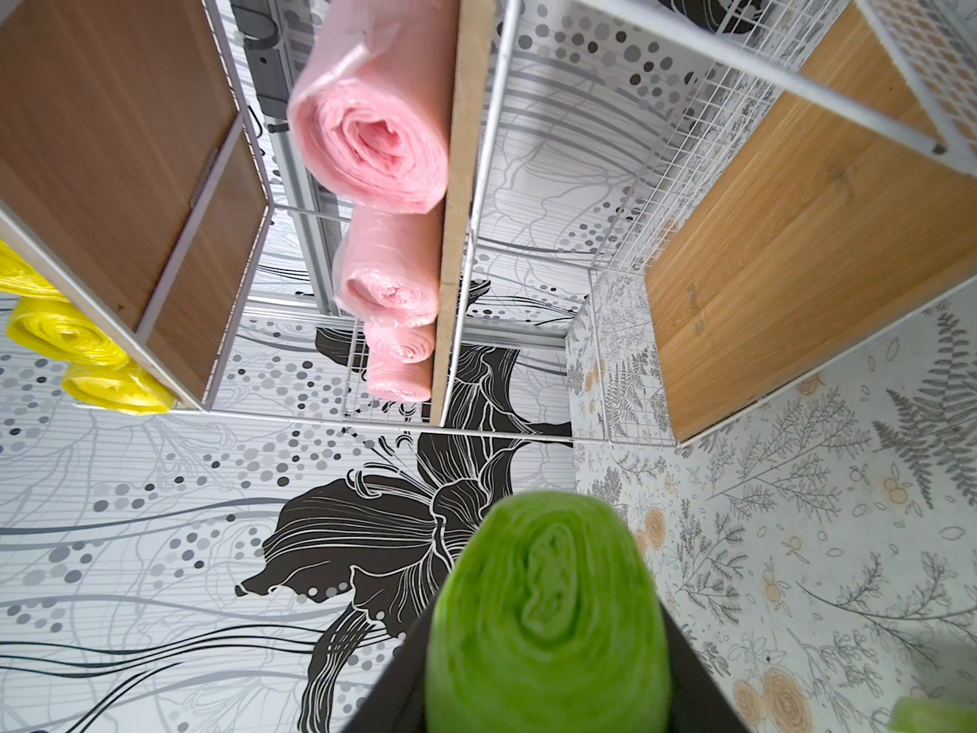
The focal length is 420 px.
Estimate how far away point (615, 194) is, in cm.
55.7
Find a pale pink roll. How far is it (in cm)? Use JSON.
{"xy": [390, 250], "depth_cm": 19.7}
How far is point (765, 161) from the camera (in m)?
0.326
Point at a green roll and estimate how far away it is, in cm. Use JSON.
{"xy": [546, 654], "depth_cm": 6.6}
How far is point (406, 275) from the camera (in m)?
0.202
